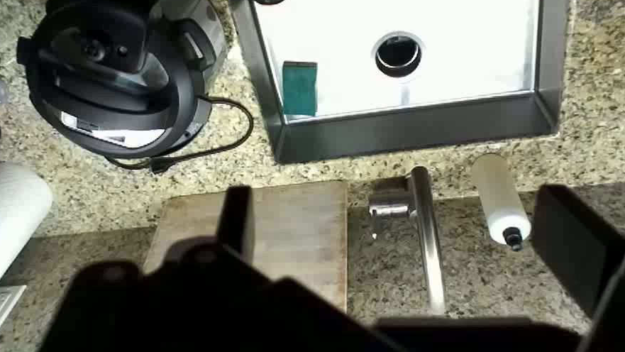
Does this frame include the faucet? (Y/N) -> Y
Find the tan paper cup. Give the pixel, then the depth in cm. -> I don't see a tan paper cup.
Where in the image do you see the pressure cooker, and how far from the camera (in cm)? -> (118, 62), 63.6 centimeters
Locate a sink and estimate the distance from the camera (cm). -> (410, 129), 103.6 centimeters
